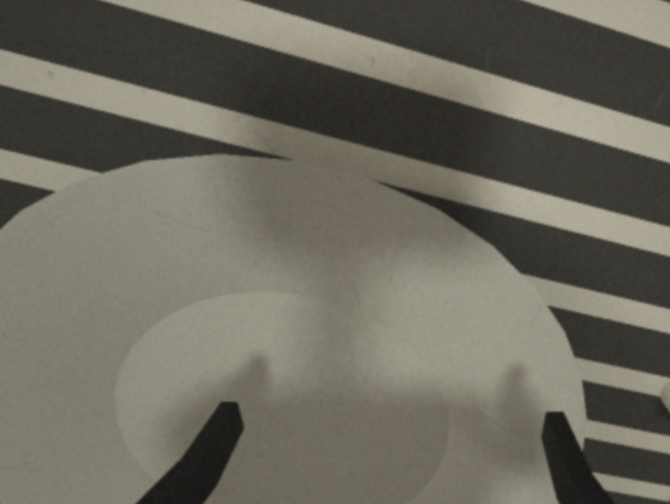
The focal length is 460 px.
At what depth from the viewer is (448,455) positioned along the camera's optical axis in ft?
0.549

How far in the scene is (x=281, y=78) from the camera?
0.123 m

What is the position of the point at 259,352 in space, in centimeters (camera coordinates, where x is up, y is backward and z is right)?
(-3.4, -15.7, -2.3)

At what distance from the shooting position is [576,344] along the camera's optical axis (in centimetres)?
14.5

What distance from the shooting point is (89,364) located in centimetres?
16.4

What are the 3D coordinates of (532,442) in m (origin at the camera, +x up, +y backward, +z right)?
(-0.066, -0.149, 0.069)

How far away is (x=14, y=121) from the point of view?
13.9 cm

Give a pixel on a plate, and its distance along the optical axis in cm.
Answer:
(319,359), 15.6 cm

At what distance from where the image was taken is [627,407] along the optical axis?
0.153 meters

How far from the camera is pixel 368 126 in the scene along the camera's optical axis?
4.92 inches

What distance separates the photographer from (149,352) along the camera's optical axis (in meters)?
0.163
